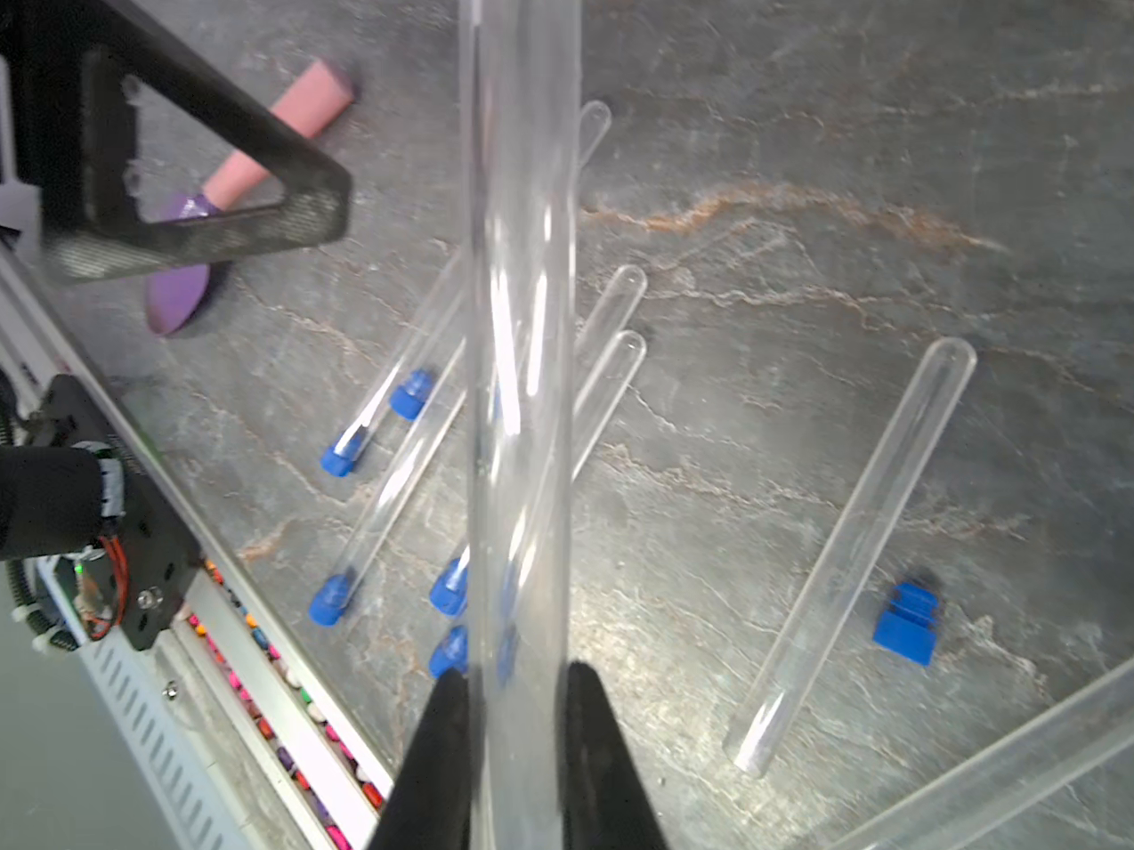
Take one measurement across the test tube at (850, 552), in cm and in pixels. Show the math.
Actual size ~ 15.7 cm
Opposite edges: (738, 766), (962, 340)
Size in the image = sqrt((962 - 738)**2 + (766 - 340)**2) = 481 px
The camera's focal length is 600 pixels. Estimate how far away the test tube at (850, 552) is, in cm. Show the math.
Distance from the camera = focal length * actual size / size in the image = 600 * 15.7 / 481 = 19.6 cm
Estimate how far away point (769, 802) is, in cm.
20.7
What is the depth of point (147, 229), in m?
0.132
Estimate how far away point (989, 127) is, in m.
0.203
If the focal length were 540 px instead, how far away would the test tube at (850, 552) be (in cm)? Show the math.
Distance from the camera = focal length * actual size / size in the image = 540 * 15.7 / 481 = 17.6 cm
